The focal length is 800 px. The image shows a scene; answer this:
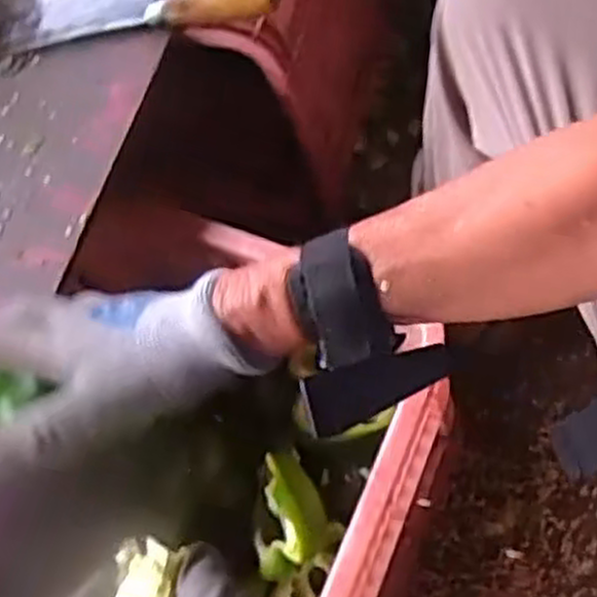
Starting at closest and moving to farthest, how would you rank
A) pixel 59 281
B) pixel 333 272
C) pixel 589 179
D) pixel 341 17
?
pixel 589 179, pixel 333 272, pixel 59 281, pixel 341 17

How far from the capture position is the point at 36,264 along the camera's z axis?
1.957ft

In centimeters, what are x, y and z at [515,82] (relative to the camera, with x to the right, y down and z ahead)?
(13.3, -13.2, 46.7)

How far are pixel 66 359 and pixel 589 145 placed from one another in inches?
9.96

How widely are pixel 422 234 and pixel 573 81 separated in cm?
19.1

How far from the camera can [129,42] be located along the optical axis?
2.112 feet

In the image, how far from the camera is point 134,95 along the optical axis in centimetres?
63.0

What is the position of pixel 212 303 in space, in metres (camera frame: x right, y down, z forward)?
(-0.037, 0.001, 0.371)

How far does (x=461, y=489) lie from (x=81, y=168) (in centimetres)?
46.9

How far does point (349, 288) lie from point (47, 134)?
37.8 centimetres

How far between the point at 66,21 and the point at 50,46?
2.7cm

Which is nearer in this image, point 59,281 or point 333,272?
point 333,272

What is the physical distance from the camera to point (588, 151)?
318mm

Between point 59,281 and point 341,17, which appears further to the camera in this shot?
point 341,17

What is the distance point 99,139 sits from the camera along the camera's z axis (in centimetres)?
62.3

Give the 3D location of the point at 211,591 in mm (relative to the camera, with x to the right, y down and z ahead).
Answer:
(-35, 123, 373)

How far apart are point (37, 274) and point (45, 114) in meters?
0.137

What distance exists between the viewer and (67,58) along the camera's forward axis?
66.1 centimetres

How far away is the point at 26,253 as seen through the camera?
602mm

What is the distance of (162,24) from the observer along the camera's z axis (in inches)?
25.23

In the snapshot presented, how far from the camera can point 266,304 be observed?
1.190 ft

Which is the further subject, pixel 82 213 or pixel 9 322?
pixel 82 213

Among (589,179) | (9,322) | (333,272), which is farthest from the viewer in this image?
(9,322)
